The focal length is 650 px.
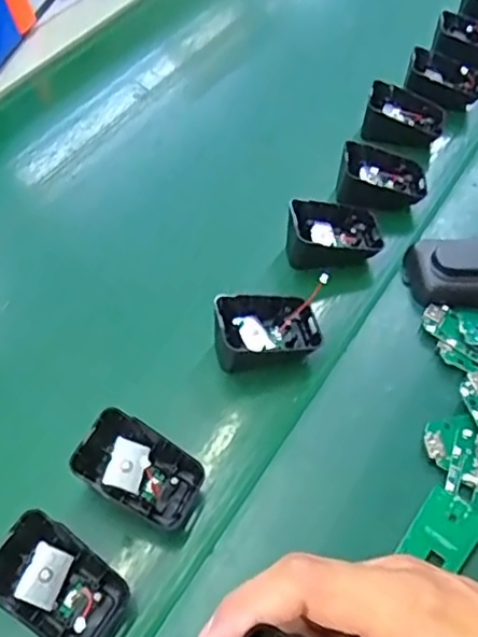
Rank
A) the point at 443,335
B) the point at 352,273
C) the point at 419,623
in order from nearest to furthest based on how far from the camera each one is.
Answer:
1. the point at 419,623
2. the point at 443,335
3. the point at 352,273

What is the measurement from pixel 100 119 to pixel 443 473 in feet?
1.347

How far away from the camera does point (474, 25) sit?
609 mm

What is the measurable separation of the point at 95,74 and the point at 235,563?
574mm

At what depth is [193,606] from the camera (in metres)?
0.345

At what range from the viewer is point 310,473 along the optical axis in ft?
1.292

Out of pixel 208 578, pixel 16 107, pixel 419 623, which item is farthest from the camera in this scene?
pixel 16 107

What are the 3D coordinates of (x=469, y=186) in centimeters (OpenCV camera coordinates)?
(18.6, -10.8, 52.3)

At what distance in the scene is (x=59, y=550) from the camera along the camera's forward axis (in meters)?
0.350

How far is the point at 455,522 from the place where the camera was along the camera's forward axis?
37.0cm

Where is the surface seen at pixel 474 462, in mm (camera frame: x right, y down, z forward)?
(137, 82, 391)

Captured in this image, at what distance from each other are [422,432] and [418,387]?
0.030 m

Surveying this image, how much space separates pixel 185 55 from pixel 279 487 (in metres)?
0.451

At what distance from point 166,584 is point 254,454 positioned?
8.7 cm

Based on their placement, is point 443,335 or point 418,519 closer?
point 418,519

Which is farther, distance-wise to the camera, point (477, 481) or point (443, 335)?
point (443, 335)

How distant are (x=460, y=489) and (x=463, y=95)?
0.361 meters

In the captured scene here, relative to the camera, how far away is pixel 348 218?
48.2 centimetres

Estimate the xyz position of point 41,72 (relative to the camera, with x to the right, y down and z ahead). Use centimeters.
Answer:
(-21.4, -26.7, 67.4)

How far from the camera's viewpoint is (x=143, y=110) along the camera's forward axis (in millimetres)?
590

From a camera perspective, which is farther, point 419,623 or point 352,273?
point 352,273

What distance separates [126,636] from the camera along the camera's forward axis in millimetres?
350

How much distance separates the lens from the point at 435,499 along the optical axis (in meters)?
0.376
